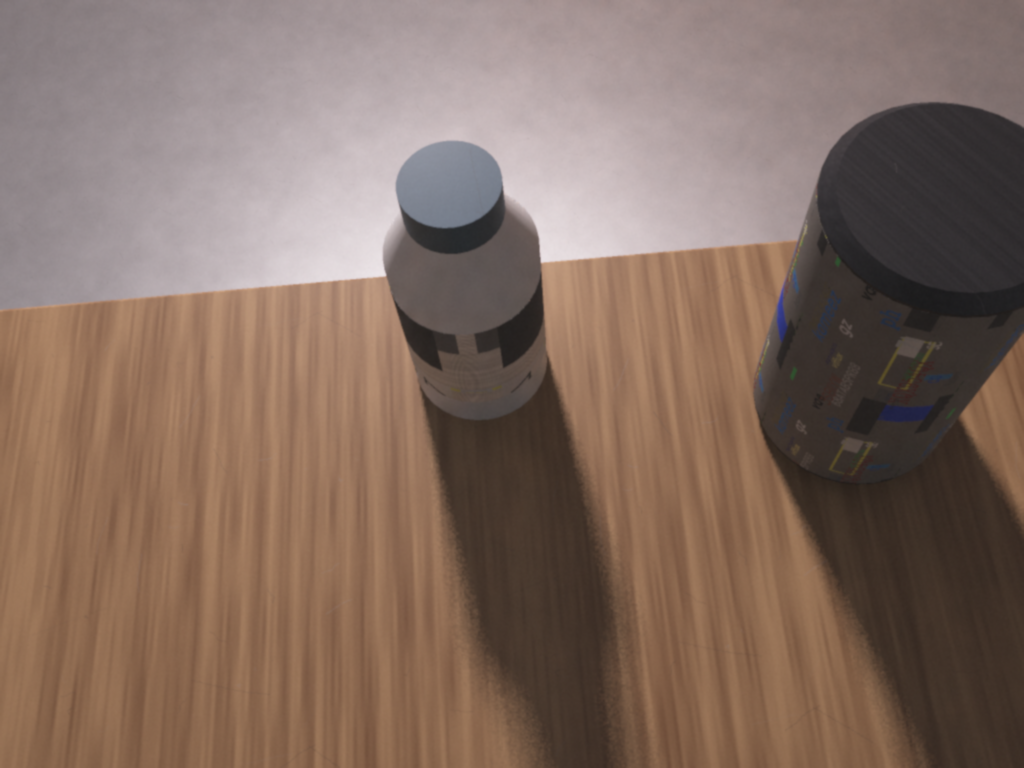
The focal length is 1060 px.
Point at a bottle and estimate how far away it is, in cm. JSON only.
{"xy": [466, 282], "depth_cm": 30.8}
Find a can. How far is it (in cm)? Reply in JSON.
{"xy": [896, 291], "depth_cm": 25.8}
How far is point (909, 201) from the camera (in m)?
0.266
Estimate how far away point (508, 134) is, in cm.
159.4
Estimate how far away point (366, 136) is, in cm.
160.8
